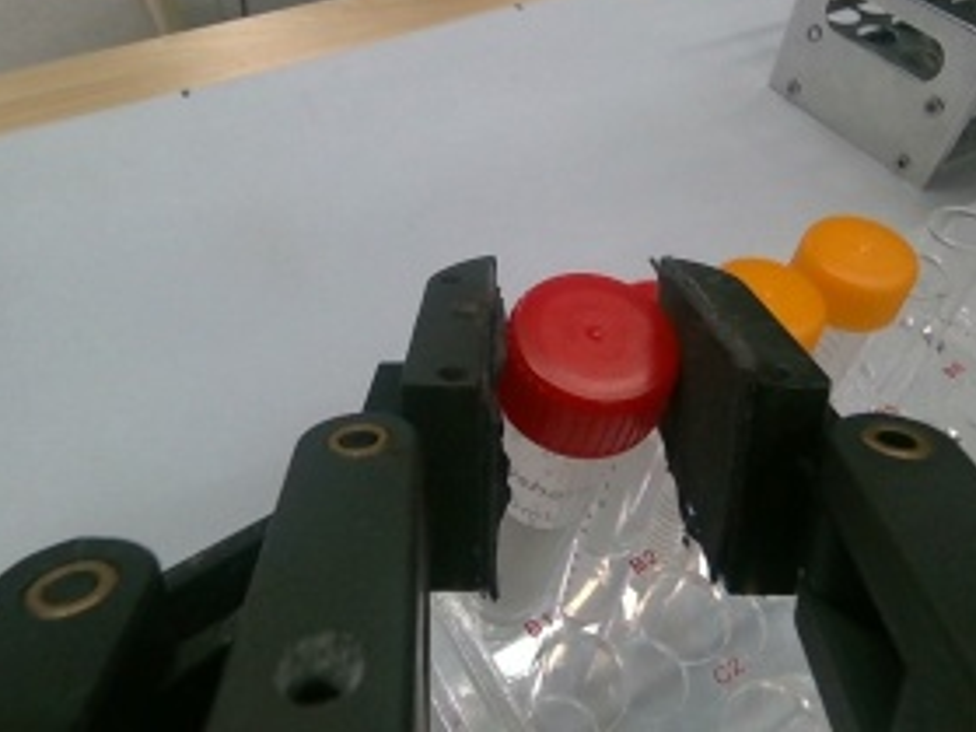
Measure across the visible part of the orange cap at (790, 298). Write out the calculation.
True size ≈ 1.7 cm
Edge pixels: (749, 259), (820, 327)
Size in the image = √((820 - 749)² + (327 - 259)²) = 98 px
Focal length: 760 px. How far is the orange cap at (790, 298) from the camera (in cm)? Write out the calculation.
Distance = focal length × true size / size in the image = 760 × 1.7 / 98 = 13.2 cm
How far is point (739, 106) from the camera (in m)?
0.392
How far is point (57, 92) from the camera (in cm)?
41.5
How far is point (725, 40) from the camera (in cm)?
44.0
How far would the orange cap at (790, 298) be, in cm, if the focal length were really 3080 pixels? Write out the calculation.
Distance = focal length × true size / size in the image = 3080 × 1.7 / 98 = 53.4 cm
